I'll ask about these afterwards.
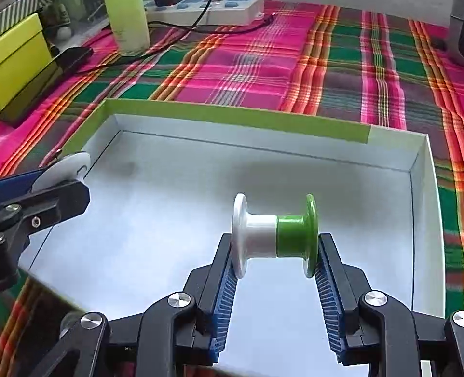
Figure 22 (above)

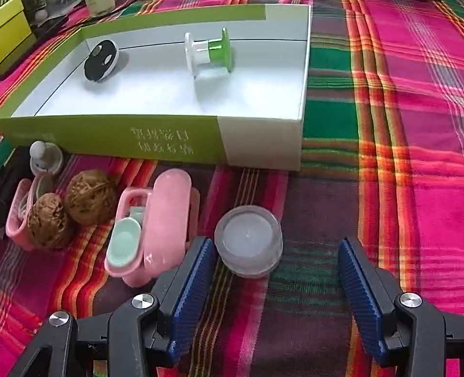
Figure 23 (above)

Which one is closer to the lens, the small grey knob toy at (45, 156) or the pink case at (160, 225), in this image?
the pink case
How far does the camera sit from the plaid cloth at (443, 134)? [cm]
about 14.9 cm
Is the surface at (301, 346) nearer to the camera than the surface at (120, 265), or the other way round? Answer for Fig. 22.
the surface at (301, 346)
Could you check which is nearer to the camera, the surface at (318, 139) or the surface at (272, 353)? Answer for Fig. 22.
the surface at (272, 353)
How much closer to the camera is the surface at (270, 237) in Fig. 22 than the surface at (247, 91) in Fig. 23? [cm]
9.0 cm
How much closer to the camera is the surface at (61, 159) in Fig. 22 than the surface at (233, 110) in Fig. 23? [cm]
4.6 cm
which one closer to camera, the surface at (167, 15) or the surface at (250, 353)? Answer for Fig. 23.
the surface at (250, 353)
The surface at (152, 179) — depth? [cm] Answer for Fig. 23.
about 16.4 cm
